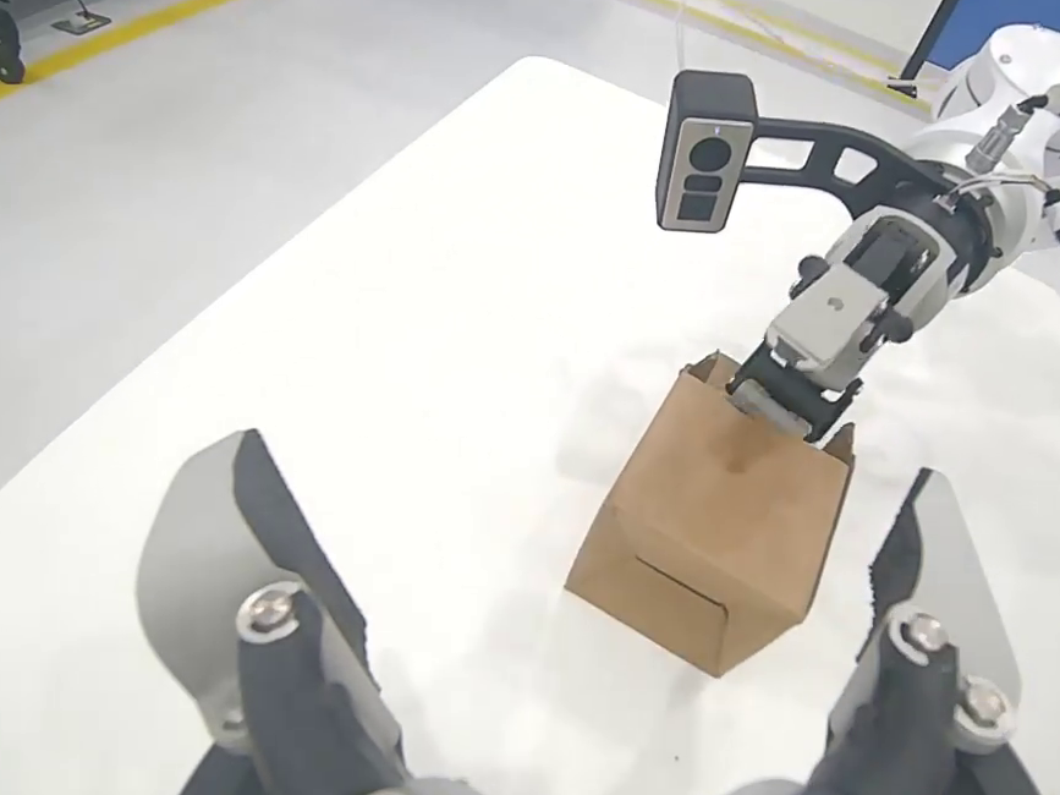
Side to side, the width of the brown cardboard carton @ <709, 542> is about 0.08 metres.
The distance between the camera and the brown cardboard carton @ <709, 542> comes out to 0.20 metres.
